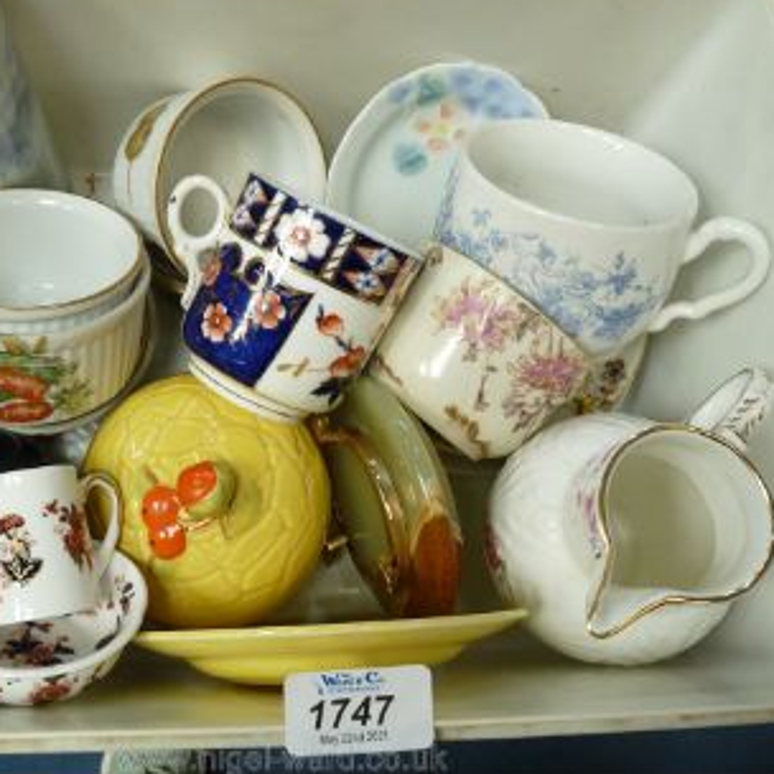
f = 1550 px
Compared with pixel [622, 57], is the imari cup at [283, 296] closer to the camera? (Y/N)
Y
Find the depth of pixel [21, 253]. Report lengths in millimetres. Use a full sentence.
The camera is separated from pixel [21, 253] by 662 millimeters.
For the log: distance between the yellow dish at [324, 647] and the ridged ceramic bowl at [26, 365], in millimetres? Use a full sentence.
The ridged ceramic bowl at [26, 365] lies at a distance from the yellow dish at [324, 647] of about 158 millimeters.
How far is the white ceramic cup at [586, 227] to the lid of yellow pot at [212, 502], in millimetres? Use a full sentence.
Measured in 3D, the distance from the white ceramic cup at [586, 227] to the lid of yellow pot at [212, 502] is 174 millimeters.
